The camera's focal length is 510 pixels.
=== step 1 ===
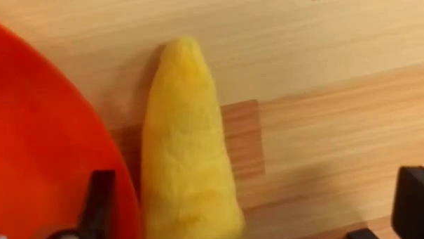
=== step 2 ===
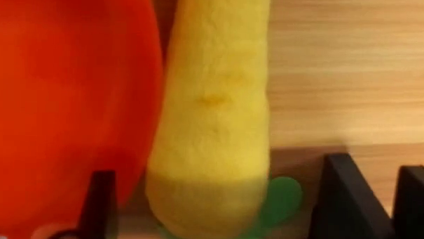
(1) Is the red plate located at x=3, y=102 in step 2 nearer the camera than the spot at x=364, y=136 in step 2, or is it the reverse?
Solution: The red plate located at x=3, y=102 in step 2 is closer to the camera.
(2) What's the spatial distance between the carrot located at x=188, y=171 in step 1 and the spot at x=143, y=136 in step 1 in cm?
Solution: 2.3 cm
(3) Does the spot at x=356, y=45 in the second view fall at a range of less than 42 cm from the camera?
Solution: Yes.
